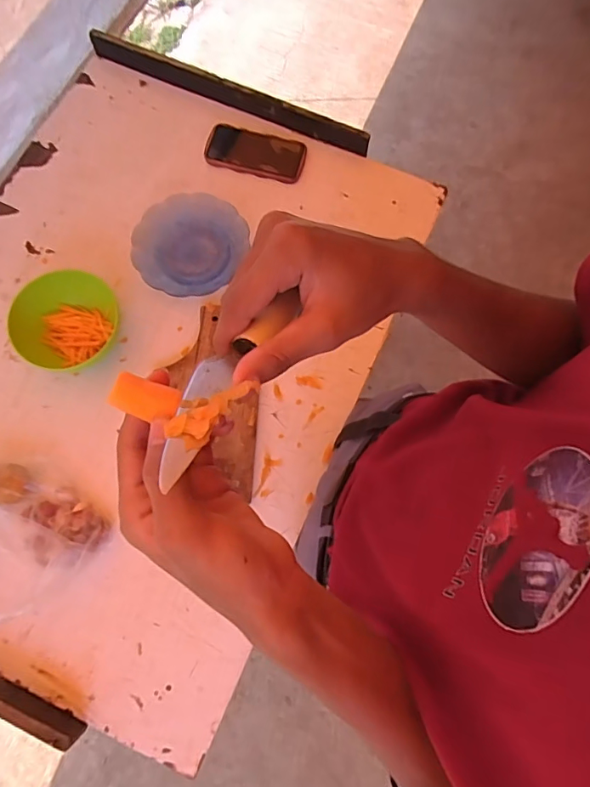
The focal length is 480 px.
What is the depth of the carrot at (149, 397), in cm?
24.1
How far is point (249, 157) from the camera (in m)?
0.815
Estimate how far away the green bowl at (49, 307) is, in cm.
71.3
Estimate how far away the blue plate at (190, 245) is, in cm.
77.2
